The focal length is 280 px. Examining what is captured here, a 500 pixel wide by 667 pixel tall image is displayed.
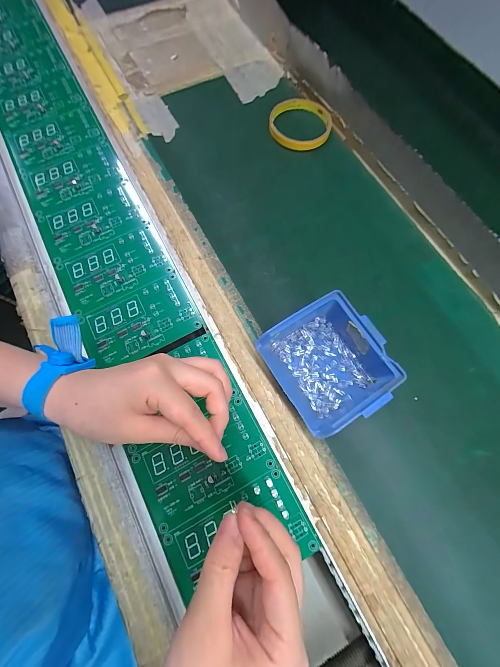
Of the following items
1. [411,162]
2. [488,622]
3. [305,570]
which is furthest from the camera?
[305,570]

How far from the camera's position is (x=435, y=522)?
246 mm

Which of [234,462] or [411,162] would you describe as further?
[411,162]

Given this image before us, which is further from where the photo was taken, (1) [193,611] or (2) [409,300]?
(2) [409,300]

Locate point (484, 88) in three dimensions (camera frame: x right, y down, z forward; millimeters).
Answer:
(1227, -1280, 1450)

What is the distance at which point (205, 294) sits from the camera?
0.309 meters

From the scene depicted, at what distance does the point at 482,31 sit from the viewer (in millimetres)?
1248

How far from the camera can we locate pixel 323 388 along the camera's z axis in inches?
10.90

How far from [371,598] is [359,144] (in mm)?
484

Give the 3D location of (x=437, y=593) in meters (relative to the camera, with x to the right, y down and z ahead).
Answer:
(0.156, 0.216, 0.231)

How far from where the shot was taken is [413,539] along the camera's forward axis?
0.241m

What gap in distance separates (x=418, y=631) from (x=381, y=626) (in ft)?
0.094

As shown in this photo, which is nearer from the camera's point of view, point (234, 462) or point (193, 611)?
point (193, 611)

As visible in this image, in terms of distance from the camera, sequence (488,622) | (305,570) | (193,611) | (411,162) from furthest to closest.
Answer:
(305,570), (411,162), (488,622), (193,611)

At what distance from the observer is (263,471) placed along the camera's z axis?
0.879 feet

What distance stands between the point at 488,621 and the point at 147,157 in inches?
23.42

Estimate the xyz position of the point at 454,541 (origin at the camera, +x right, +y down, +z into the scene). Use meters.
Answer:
(0.178, 0.182, 0.242)

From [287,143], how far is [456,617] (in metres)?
0.527

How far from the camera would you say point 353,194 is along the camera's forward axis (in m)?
0.349

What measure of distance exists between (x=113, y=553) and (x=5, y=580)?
0.238ft

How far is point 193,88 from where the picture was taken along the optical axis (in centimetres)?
41.9

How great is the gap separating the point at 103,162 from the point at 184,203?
153mm

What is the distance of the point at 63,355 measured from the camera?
0.217m
